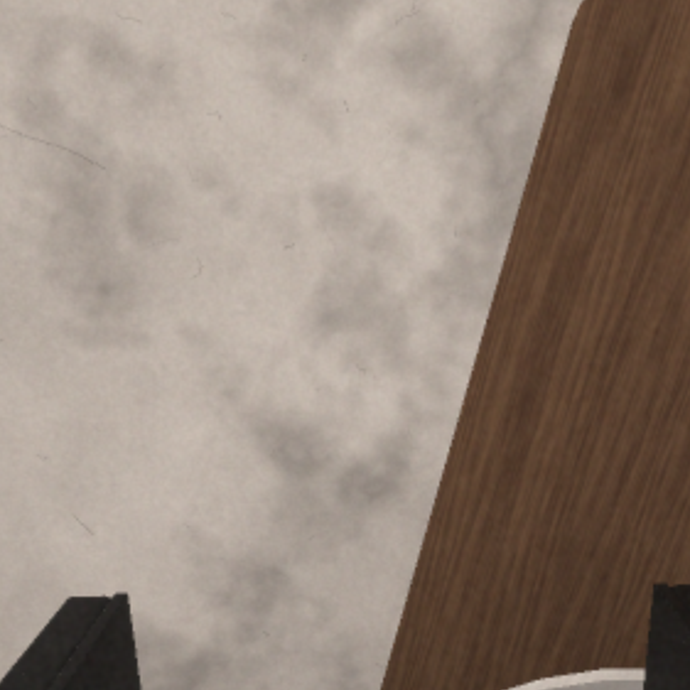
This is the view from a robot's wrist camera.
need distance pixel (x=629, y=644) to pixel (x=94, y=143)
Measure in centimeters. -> 17 cm
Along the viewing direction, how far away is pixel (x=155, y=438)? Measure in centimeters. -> 17 cm
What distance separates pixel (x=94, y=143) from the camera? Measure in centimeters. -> 16 cm
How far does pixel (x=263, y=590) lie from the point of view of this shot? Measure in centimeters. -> 18 cm
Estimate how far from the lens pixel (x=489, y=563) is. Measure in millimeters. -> 176 mm
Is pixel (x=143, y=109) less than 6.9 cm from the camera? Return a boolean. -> False
